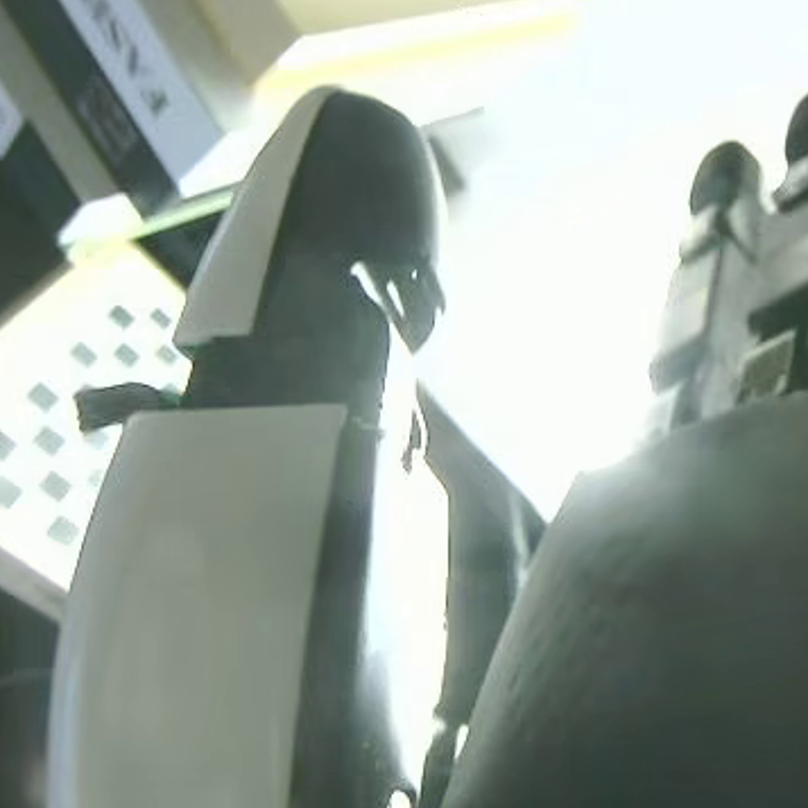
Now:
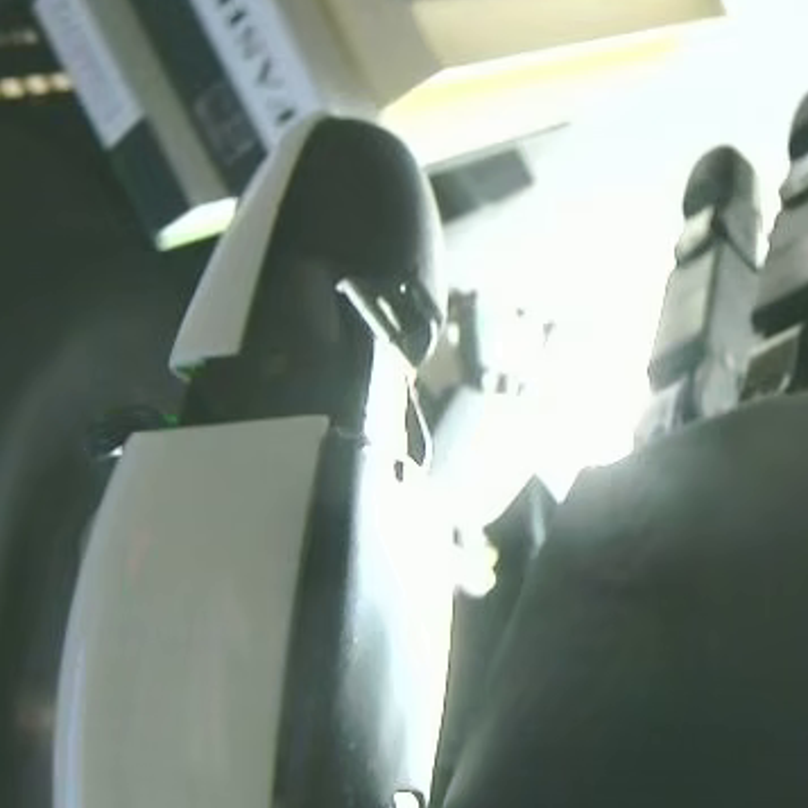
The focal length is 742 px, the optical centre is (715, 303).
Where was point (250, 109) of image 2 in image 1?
[126, 102]
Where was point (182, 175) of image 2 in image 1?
[69, 173]
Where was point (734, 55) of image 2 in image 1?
[656, 34]
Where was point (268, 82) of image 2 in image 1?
[137, 71]
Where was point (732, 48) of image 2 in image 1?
[653, 28]
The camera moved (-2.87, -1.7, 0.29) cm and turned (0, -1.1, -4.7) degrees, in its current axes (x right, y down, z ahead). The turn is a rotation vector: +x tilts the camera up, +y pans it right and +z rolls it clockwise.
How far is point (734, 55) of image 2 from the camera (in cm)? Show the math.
Match in image 1: (656, 34)
Lens distortion: small
Without the rotation = (656, 34) rotated by (0, 1.1, 4.7) degrees = (693, 31)
Parallax in x = 693 - 734 = -41 px
Pixels from centre = 693 - 715 = -22 px
Depth = (focal length · move right - pixels from centre · move ahead) / parallax = (742 · (-2.87) - (-22) · 0.29) / (-41) = (-2129.54 - (-6.38)) / (-41) = -2123.16 / (-41) = 51.8 cm
